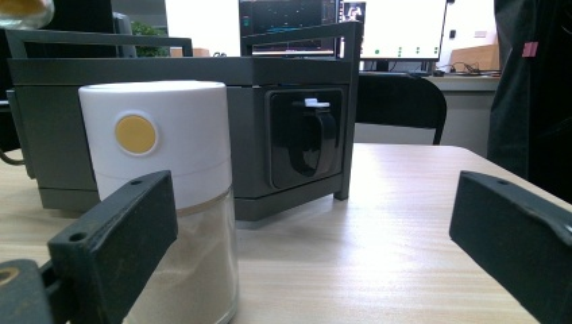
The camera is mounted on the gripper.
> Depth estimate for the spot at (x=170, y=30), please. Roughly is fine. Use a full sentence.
Relative to the camera, the spot at (x=170, y=30) sits at a depth of 12 feet.
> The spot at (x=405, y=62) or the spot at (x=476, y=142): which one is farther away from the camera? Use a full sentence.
Between the spot at (x=405, y=62) and the spot at (x=476, y=142), the greater distance from the camera belongs to the spot at (x=405, y=62).
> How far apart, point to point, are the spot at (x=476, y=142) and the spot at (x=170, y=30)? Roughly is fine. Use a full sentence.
The vector from the spot at (x=476, y=142) to the spot at (x=170, y=30) has a length of 12 feet.
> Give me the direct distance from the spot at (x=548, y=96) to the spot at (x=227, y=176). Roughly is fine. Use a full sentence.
The Euclidean distance from the spot at (x=548, y=96) to the spot at (x=227, y=176) measures 5 feet.
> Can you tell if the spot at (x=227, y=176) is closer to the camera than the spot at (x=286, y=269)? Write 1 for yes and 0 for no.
1
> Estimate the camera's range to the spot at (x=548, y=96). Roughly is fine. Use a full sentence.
From the lens, the spot at (x=548, y=96) is about 4 feet away.
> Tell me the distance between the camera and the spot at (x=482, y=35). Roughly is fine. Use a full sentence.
Relative to the camera, the spot at (x=482, y=35) sits at a depth of 11 feet.
